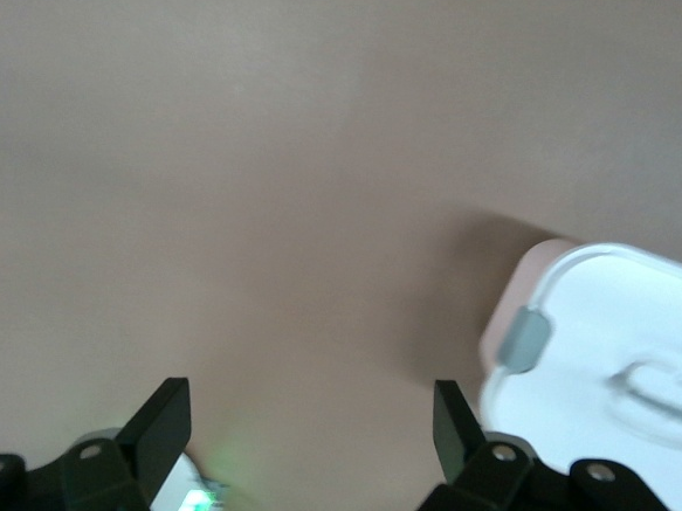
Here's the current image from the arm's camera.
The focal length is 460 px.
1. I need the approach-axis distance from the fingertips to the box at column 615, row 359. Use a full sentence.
Along the tool axis, the box at column 615, row 359 sits beyond the tool tip by 26.9 cm.
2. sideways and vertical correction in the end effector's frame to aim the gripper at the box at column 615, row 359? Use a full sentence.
Aligning the claw with the box at column 615, row 359 in the end effector's frame takes 28.0 cm to the right and 8.3 cm down.
